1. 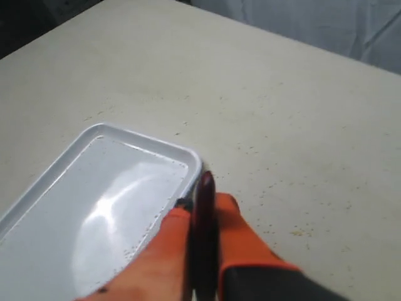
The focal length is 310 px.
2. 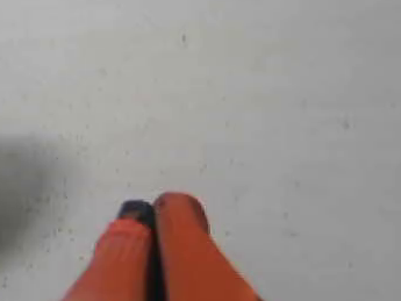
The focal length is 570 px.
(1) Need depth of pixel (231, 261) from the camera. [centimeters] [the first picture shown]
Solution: 7.3 cm
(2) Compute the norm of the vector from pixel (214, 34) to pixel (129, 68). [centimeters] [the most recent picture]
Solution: 9.1 cm
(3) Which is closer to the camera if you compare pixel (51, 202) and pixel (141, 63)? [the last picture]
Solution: pixel (51, 202)
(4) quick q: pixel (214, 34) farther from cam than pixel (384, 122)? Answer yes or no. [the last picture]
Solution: yes
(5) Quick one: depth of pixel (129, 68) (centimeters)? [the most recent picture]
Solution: 51.1 cm
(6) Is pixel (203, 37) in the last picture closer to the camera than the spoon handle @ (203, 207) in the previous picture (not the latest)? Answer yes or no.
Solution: no
